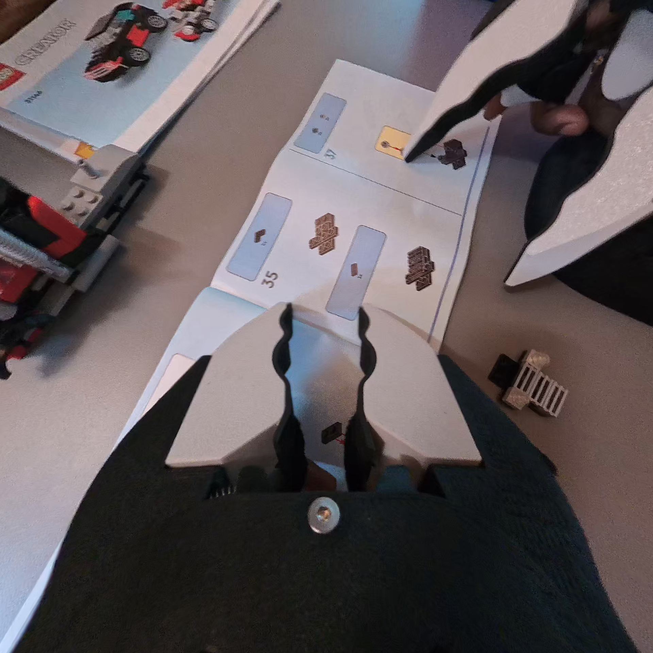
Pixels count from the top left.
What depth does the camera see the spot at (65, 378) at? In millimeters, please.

132 millimeters

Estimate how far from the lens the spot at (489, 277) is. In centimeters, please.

16.1 centimeters

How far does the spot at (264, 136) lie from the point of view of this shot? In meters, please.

0.179 meters

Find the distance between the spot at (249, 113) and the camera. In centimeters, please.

18.4 centimeters

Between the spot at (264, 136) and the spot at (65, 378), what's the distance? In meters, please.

0.178 meters

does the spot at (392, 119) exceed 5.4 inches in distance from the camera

yes

